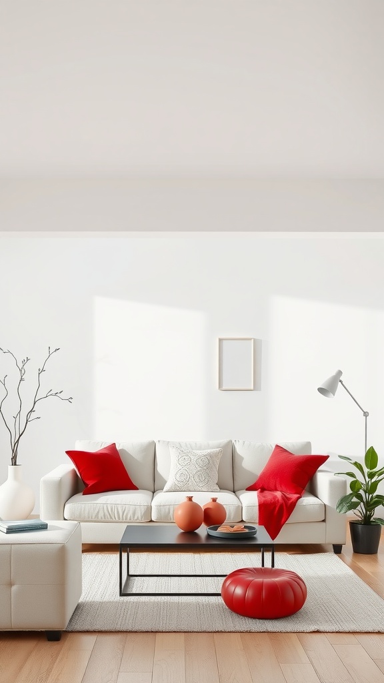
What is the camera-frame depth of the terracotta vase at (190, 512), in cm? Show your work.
Edges: (188, 496), (188, 532)
True size across the line of sight: about 23.2 cm
Size in the image = 532 - 496 = 36 px
Focal length: about 640 px
Depth = focal length * true size / size in the image = 640 * 23.2 / 36 = 412.4 cm
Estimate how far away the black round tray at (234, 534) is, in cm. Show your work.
Edges: (206, 533), (257, 531)
True size across the line of sight: about 31.3 cm
Size in the image = sqrt((257 - 206)^2 + (533 - 531)^2) = 51 px
Depth = focal length * true size / size in the image = 640 * 31.3 / 51 = 392.8 cm
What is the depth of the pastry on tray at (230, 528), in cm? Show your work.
Edges: (217, 528), (247, 529)
True size across the line of sight: about 18.9 cm
Size in the image = sqrt((247 - 217)^2 + (529 - 528)^2) = 30 px
Depth = focal length * true size / size in the image = 640 * 18.9 / 30 = 403.2 cm
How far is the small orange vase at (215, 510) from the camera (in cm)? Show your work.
Edges: (214, 497), (214, 525)
True size across the line of sight: about 19.0 cm
Size in the image = 525 - 497 = 28 px
Depth = focal length * true size / size in the image = 640 * 19.0 / 28 = 434.3 cm
